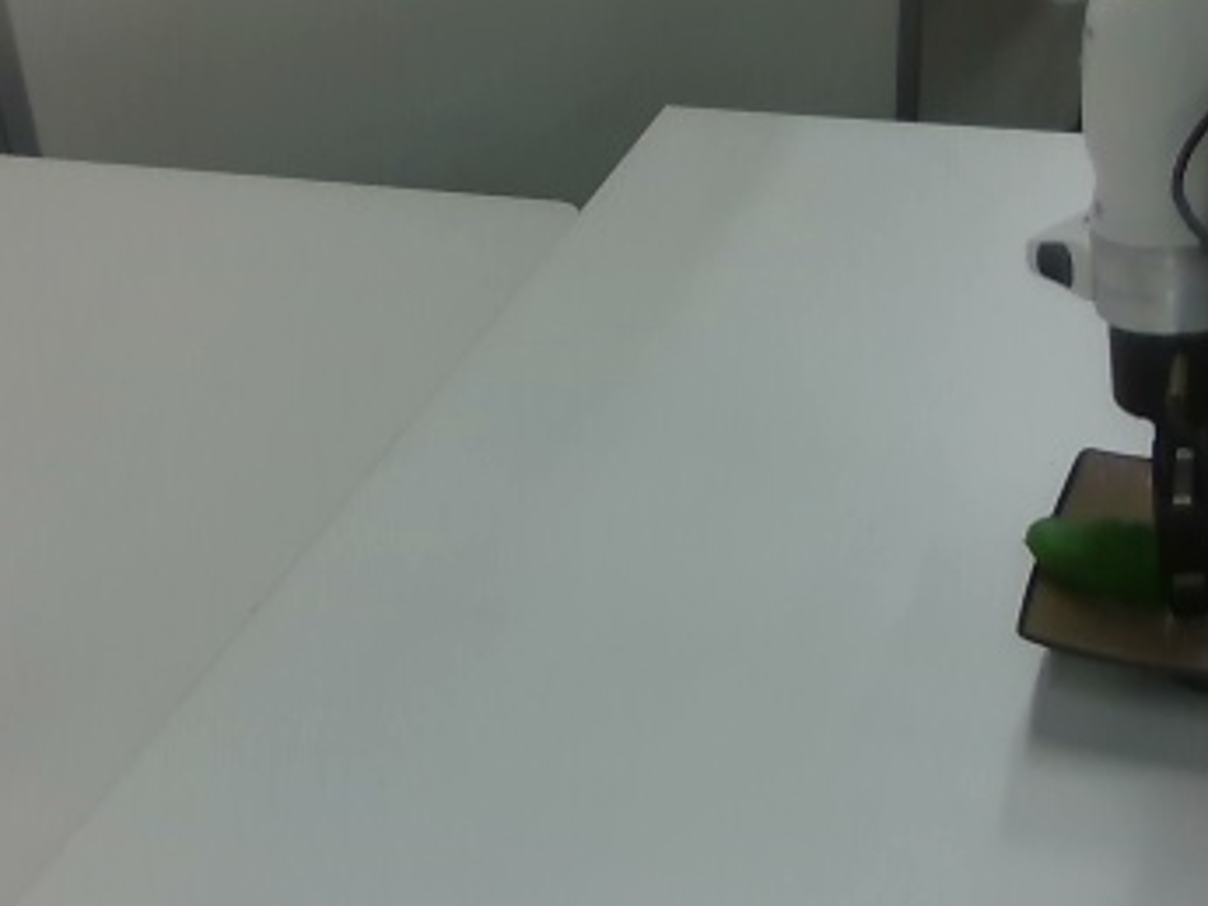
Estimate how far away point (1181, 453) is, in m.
1.111
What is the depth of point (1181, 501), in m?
1.096
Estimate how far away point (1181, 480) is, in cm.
110.3
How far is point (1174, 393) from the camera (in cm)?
109.2
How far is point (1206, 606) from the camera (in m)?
1.174
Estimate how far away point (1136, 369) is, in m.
1.097
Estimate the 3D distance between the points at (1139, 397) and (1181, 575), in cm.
11.1
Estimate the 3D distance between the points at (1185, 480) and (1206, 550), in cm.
4.2
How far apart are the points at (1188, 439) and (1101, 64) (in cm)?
20.3
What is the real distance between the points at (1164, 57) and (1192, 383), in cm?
17.3
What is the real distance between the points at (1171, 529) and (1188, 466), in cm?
3.4
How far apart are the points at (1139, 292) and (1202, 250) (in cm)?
3.7
